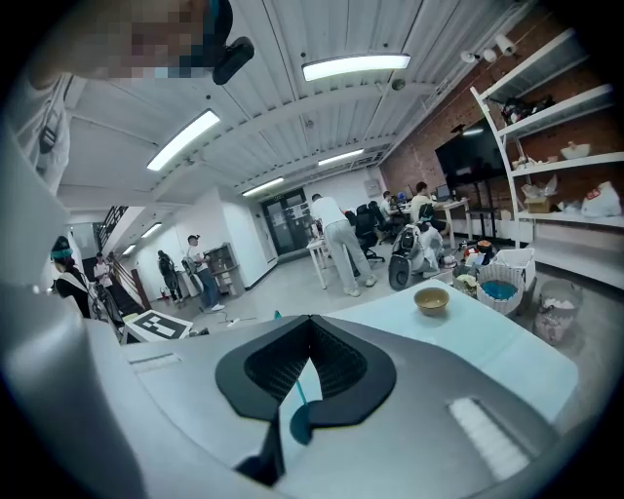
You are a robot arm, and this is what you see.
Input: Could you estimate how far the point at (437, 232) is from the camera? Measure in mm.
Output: 1484 mm
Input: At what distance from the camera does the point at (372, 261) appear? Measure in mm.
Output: 2774 mm
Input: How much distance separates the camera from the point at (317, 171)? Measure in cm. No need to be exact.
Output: 411 cm
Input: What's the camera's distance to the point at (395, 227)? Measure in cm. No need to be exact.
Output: 347 cm
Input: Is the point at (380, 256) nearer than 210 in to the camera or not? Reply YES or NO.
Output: YES
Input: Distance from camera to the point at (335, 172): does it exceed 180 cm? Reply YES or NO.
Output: YES
